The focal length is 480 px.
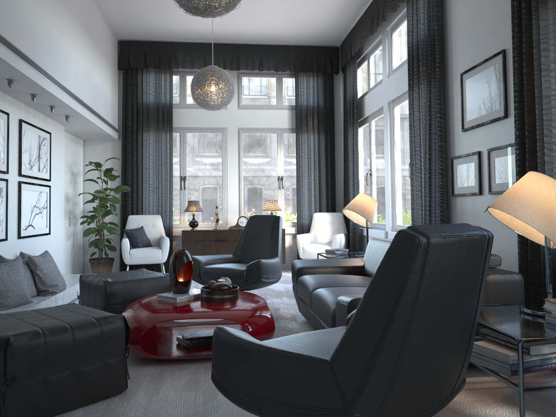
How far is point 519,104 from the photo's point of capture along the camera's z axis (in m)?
2.90

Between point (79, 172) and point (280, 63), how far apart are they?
3.24m

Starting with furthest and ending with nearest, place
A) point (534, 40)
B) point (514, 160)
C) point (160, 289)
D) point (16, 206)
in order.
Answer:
point (16, 206) → point (160, 289) → point (514, 160) → point (534, 40)

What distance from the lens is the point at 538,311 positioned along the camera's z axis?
6.62 ft

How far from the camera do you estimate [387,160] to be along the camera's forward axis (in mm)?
5525

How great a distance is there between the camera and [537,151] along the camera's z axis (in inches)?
109

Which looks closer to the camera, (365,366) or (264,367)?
(365,366)

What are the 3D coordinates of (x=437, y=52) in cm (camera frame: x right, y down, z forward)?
(136, -116, 408)

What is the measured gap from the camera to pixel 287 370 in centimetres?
145

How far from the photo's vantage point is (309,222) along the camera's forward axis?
699cm

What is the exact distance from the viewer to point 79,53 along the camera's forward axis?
16.2 ft

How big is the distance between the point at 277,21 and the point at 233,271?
3552 millimetres

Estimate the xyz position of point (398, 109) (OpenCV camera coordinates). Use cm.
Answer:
(134, -88, 533)

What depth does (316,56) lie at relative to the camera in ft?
23.3

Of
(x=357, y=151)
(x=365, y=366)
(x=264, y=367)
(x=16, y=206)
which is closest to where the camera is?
(x=365, y=366)

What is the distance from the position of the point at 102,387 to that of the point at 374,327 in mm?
1476

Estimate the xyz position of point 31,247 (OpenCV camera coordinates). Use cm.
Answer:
(-238, 56, 464)

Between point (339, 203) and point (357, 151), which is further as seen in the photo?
point (339, 203)

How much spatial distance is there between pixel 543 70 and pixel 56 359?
2895mm

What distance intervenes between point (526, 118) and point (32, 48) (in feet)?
11.5

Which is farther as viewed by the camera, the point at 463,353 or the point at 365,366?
the point at 463,353

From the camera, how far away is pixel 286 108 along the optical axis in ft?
23.6

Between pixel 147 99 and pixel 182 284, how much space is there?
4395mm
